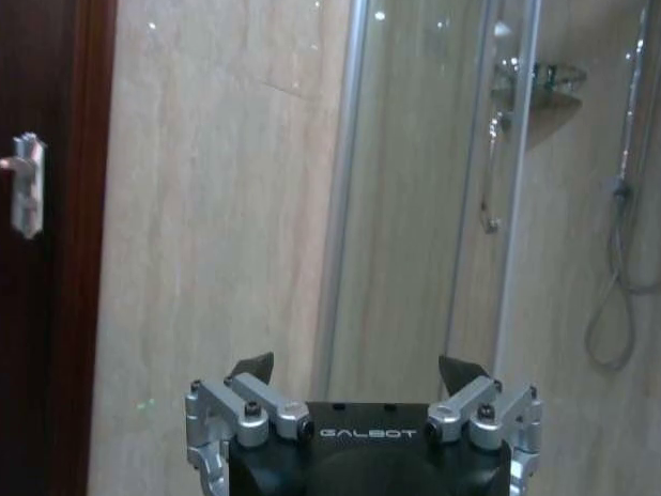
What depth would a depth sensor at the camera report for the spot at (54,445)?

62.3 centimetres

Which is at a greater distance from the camera, the spot at (605,373) or the spot at (94,222)?

the spot at (605,373)

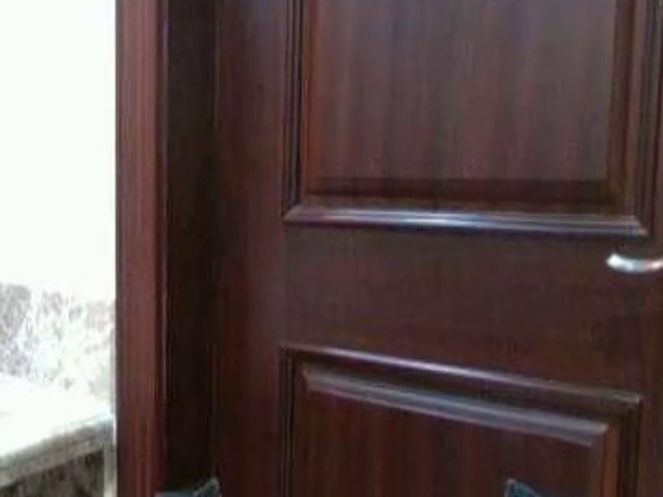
What depth would a depth sensor at the camera report for the spot at (557,168)?

63.0 centimetres

Which is at a greater distance from the camera, the spot at (86,218) or the spot at (500,88)?

the spot at (86,218)

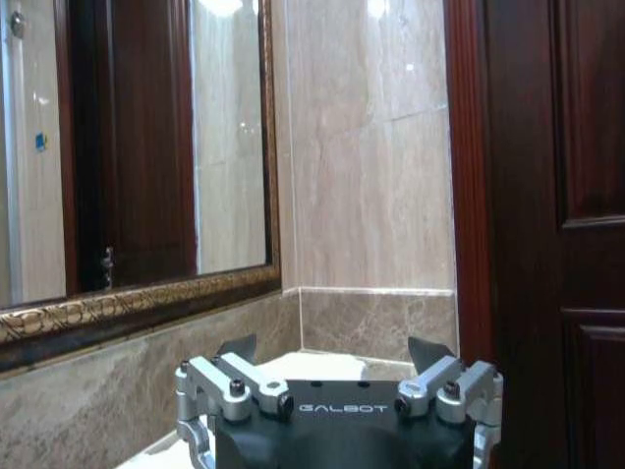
What depth would a depth sensor at the camera report for the spot at (314,333)?

74.3 centimetres

Which is at a greater distance from the camera, the spot at (32,363) or the spot at (279,287)?

the spot at (279,287)

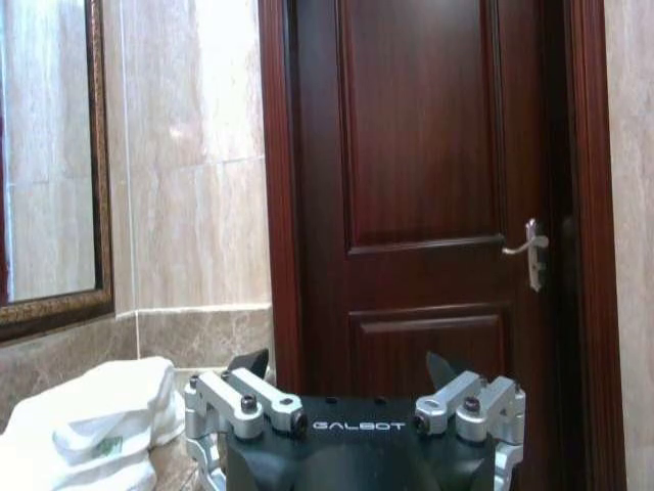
What depth would a depth sensor at the camera report for the spot at (518,144)?

86.3 centimetres

